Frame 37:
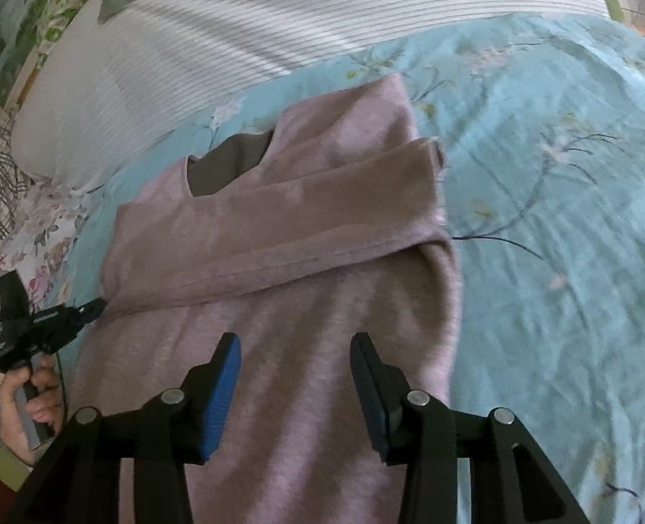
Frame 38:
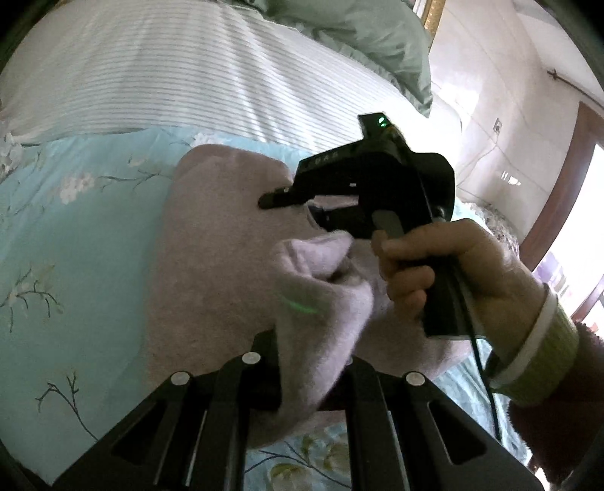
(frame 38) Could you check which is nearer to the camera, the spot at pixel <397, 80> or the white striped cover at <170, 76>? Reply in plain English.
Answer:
When the spot at pixel <397, 80> and the white striped cover at <170, 76> are compared by distance to the camera, the closer is the white striped cover at <170, 76>.
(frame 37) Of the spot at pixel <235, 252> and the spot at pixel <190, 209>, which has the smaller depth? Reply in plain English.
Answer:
Of the two, the spot at pixel <235, 252> and the spot at pixel <190, 209>, the one nearest the camera is the spot at pixel <235, 252>.
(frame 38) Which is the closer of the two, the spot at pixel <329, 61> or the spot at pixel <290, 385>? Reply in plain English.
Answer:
Looking at the spot at pixel <329, 61> and the spot at pixel <290, 385>, the camera sits closer to the spot at pixel <290, 385>.
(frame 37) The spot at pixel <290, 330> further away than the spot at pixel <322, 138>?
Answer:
no
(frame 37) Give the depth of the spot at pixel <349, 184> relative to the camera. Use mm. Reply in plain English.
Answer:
The camera sees the spot at pixel <349, 184> at a depth of 232 mm.
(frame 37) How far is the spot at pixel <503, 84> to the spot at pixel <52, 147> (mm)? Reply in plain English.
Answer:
The segment joining the spot at pixel <503, 84> and the spot at pixel <52, 147> has a length of 820 mm.
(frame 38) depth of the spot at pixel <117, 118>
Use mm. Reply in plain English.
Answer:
Measured from the camera, the spot at pixel <117, 118> is 278 mm away.
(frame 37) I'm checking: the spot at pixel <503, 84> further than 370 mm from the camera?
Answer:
no
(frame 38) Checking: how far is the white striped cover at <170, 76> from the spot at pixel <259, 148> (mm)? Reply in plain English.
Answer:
In the real scene, the white striped cover at <170, 76> and the spot at pixel <259, 148> are separated by 232 mm, point to point.
